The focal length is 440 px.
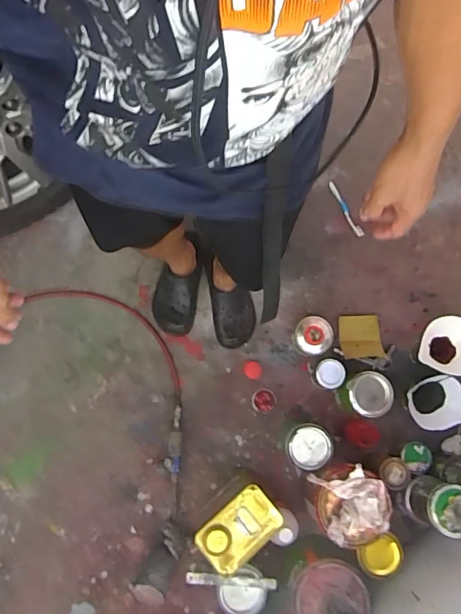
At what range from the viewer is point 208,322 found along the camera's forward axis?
1.239 meters

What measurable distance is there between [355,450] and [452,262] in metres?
0.612

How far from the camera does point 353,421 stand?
120.0cm

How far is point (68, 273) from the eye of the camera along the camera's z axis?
1.268 m

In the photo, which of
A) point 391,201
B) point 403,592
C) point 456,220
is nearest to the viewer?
point 391,201

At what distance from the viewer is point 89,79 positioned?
0.286 m

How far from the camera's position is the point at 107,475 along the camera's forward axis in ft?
3.842

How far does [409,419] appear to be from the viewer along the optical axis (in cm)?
114.5

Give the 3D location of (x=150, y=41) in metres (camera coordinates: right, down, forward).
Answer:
(-0.040, -0.132, 0.221)

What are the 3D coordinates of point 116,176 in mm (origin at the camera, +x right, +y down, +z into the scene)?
(-128, -147, 502)

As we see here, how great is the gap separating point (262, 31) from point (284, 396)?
105.5cm

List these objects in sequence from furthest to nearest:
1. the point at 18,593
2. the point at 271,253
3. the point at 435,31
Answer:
the point at 18,593 > the point at 271,253 > the point at 435,31

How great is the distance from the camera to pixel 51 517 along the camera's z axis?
1147mm

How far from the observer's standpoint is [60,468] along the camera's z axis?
3.824ft

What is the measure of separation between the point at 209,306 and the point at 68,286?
0.408 metres

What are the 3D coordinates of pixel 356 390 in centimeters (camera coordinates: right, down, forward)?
(30.9, 20.5, 109.1)

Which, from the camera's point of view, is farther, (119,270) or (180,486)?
(119,270)

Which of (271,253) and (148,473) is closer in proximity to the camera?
(271,253)

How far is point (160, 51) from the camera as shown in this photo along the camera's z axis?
0.229 m

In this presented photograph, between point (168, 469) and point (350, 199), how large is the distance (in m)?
0.896

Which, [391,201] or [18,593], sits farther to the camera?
[18,593]

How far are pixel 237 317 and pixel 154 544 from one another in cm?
62.2

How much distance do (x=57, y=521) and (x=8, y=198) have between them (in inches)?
33.13
